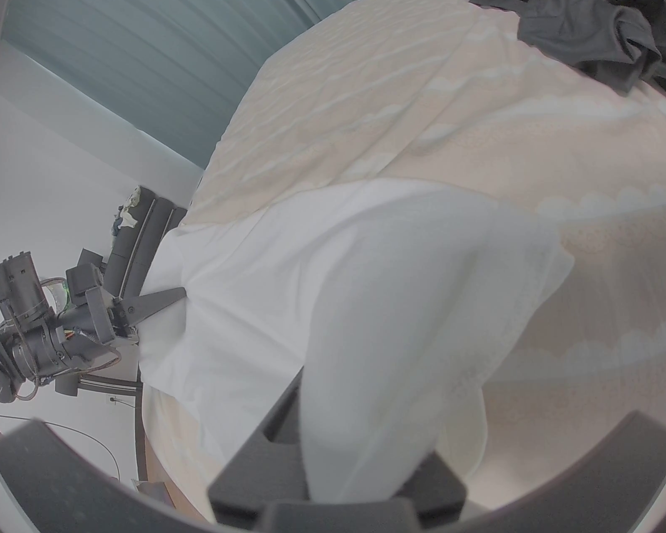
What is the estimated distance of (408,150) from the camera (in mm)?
145

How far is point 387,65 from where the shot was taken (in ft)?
0.675

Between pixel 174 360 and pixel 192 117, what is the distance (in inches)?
76.31

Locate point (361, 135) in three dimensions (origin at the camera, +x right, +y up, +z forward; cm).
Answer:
(2.8, 12.5, 18.4)

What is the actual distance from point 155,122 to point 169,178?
50.2 centimetres

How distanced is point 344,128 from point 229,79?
5.250 feet

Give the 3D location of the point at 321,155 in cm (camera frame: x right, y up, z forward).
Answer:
(-1.2, 11.6, 20.8)

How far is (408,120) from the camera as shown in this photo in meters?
0.155

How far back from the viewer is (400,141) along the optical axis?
6.05 inches

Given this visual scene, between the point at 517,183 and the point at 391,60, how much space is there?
0.250m

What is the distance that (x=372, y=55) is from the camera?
23.4cm

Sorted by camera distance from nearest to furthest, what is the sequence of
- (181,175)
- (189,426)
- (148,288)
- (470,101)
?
(470,101) → (189,426) → (148,288) → (181,175)

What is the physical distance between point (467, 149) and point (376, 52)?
0.274 metres

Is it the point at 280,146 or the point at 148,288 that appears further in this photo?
the point at 280,146

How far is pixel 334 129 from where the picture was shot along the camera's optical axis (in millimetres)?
213

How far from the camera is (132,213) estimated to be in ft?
4.121

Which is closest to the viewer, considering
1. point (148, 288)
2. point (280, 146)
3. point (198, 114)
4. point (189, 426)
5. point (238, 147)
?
point (189, 426)

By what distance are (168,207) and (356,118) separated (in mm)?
1987

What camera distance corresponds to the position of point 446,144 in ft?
0.420

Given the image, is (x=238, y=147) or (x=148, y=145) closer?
(x=238, y=147)

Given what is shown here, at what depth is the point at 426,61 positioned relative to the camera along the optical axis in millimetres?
170

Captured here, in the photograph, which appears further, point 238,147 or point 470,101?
point 238,147

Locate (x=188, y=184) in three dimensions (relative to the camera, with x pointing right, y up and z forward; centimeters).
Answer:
(-134.6, 73.9, 168.0)
